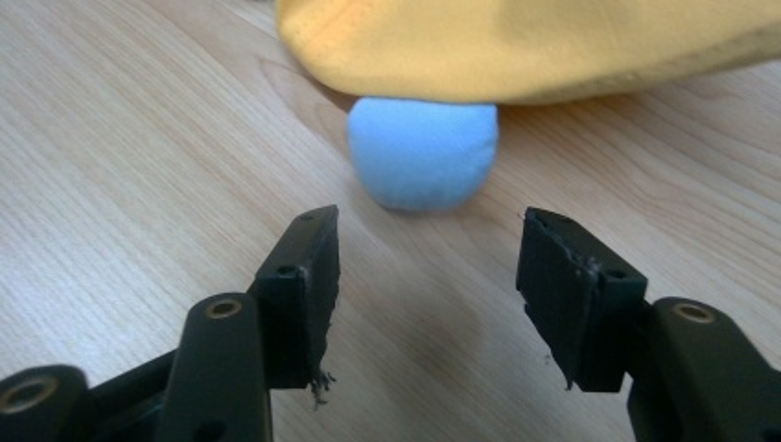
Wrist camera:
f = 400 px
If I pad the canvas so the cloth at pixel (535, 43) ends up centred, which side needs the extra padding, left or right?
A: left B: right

B

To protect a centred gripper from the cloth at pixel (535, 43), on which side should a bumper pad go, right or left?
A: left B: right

B

